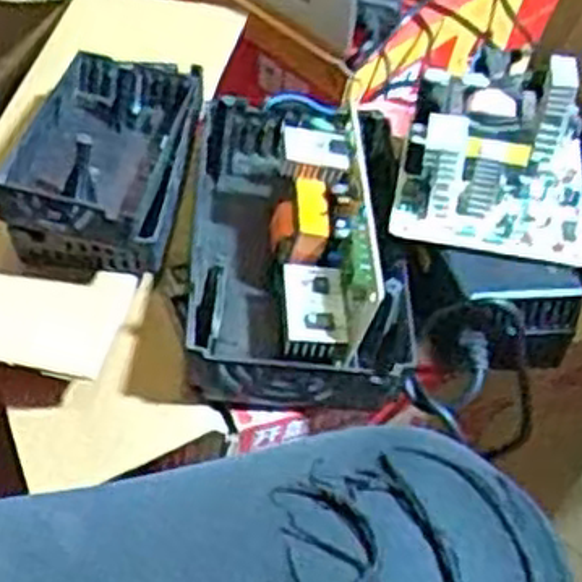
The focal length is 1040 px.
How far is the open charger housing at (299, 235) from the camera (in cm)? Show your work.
Endpoints: (299, 98), (299, 410)
Actual size ≈ 18.7 cm
Apparent size = 410 - 98 = 312 px
Depth = focal length × actual size / apparent size = 1040 × 18.7 / 312 = 62.3 cm
